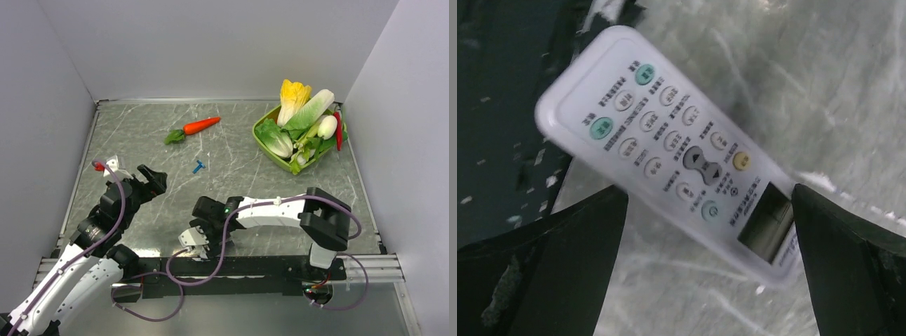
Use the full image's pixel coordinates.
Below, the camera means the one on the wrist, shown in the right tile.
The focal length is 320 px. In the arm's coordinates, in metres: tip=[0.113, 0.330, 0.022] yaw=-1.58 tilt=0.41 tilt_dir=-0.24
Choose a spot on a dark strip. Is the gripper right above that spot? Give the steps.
Dark strip: pixel (505, 84)
Where the gripper would land: (706, 181)
Error right in the image ~ -0.079 m
Error up in the image ~ 0.052 m
Image right, in the arm's axes = (cos(yaw), sin(yaw)) = (cos(-1.58), sin(-1.58)) = (-0.009, -1.000)
Image up, in the arm's axes = (-sin(yaw), cos(yaw)) = (1.000, -0.009)
Move = error right * image right + error up * image up = -0.079 * (-0.009, -1.000) + 0.052 * (1.000, -0.009) = (0.053, 0.079) m
Target = tip + move = (0.113, 0.330) + (0.053, 0.079) = (0.166, 0.409) m
Length of the move = sqrt(0.053**2 + 0.079**2) = 0.095 m
Lined up (within 0.02 m)? 0.095 >= 0.02, so no
